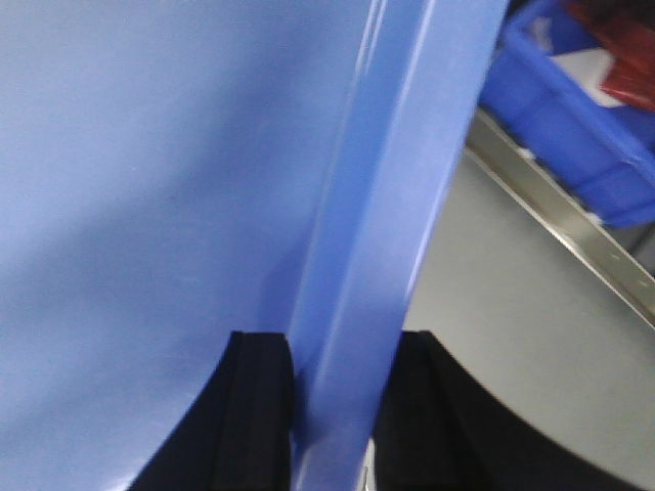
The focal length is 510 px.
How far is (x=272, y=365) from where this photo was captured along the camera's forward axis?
0.10m

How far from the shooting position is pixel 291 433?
0.333 ft

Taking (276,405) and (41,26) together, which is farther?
(41,26)

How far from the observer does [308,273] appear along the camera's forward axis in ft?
0.55

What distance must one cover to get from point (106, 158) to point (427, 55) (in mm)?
125

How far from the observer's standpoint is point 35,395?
0.17 metres

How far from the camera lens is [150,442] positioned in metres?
0.17

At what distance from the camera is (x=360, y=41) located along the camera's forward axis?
0.18 metres

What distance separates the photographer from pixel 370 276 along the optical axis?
102mm

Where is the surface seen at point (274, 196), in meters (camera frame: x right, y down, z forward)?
(-0.019, -0.011, 0.180)

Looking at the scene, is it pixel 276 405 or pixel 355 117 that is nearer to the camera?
pixel 276 405

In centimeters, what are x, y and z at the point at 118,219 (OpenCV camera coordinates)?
(-7.3, -0.3, 17.8)

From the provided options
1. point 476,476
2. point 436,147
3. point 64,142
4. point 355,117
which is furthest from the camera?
point 64,142

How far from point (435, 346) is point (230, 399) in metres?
0.04

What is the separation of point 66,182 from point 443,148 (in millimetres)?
136

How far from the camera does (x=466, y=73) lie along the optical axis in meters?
0.10

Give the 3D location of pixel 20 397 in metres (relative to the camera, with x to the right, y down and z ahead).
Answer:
(-0.099, 0.055, 0.166)

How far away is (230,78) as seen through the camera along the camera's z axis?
0.18m

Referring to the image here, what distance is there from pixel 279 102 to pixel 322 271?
0.08 metres

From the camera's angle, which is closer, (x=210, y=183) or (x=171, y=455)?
(x=171, y=455)

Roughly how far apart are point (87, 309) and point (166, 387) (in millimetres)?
38

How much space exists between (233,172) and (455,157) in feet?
0.33

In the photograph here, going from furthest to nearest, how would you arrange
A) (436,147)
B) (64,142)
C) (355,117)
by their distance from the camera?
(64,142)
(355,117)
(436,147)
